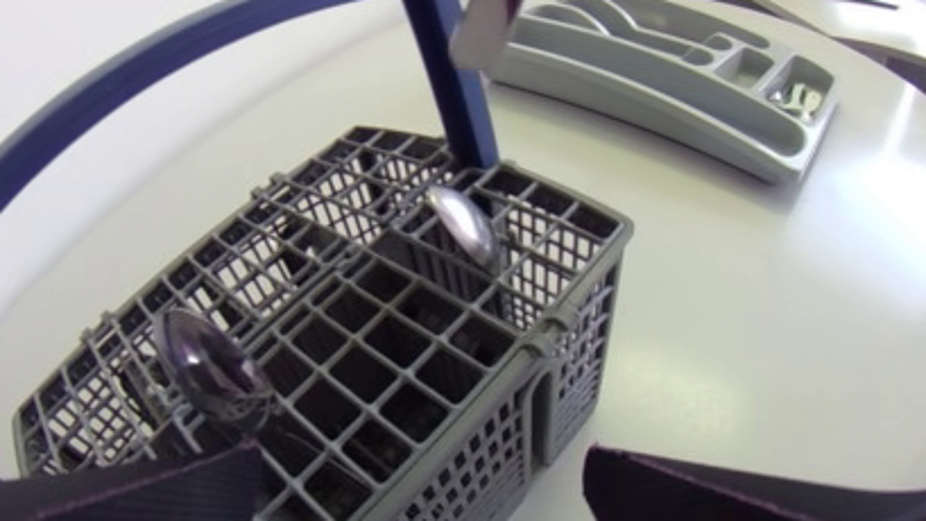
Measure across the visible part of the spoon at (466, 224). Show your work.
Physical span: about 3.0 cm
Endpoints: (434, 186), (499, 262)
Span in the image = sqrt((499 - 434)^2 + (262 - 186)^2) = 100 px
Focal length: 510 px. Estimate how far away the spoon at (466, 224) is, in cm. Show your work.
Depth = focal length * physical span / span in the image = 510 * 3.0 / 100 = 15.3 cm
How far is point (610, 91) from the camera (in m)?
0.39
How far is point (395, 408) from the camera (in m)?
0.14
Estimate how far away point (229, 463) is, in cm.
9.1
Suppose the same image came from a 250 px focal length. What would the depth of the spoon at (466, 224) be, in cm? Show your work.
Depth = focal length * physical span / span in the image = 250 * 3.0 / 100 = 7.5 cm
